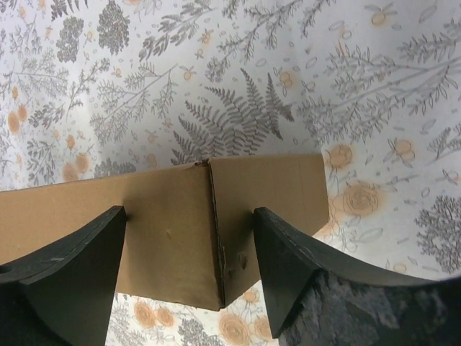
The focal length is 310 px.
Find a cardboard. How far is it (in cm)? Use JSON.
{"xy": [189, 263], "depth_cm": 13.3}
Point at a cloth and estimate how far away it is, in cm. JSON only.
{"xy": [108, 86], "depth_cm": 40.6}
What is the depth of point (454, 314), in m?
0.04
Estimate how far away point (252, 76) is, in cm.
29.2
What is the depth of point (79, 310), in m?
0.09
